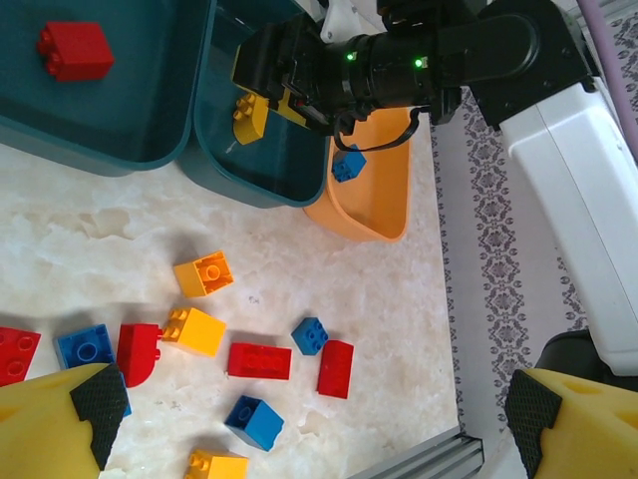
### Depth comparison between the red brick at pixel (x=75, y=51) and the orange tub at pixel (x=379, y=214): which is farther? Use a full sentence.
Between the red brick at pixel (x=75, y=51) and the orange tub at pixel (x=379, y=214), the greater distance from the camera belongs to the orange tub.

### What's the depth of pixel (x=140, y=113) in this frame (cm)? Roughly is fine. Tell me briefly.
Pixel (x=140, y=113) is at a depth of 36 centimeters.

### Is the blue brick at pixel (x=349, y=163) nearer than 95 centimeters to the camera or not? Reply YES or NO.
YES.

